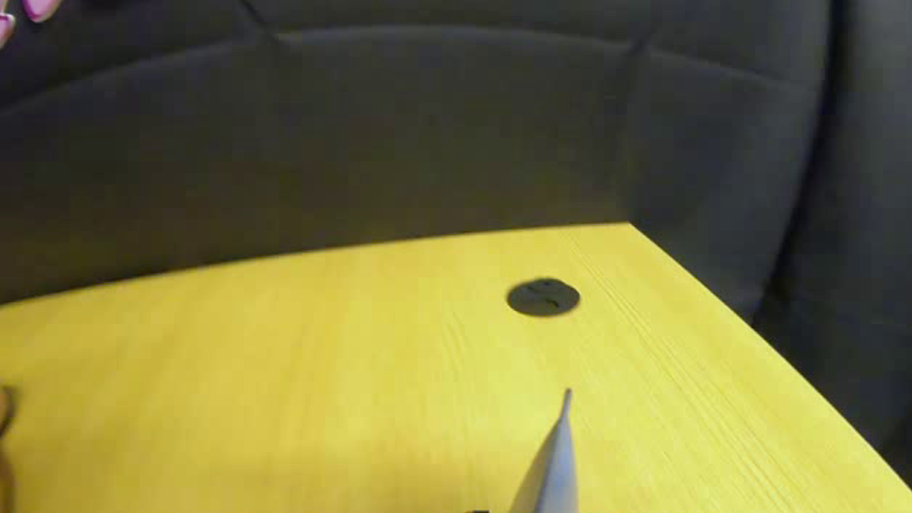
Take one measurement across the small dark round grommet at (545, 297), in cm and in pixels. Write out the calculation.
Real span ≈ 5.4 cm
Endpoints: (507, 297), (580, 297)
Span in the image = 580 − 507 = 73 px
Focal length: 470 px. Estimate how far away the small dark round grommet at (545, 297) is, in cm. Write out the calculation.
Distance from the camera = focal length × real span ÷ span in the image = 470 × 5.4 ÷ 73 = 34.8 cm
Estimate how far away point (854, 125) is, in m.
0.376
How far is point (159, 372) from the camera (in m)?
0.262
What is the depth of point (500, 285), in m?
0.363
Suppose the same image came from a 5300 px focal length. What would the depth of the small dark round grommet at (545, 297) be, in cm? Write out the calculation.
Distance from the camera = focal length × real span ÷ span in the image = 5300 × 5.4 ÷ 73 = 392.1 cm
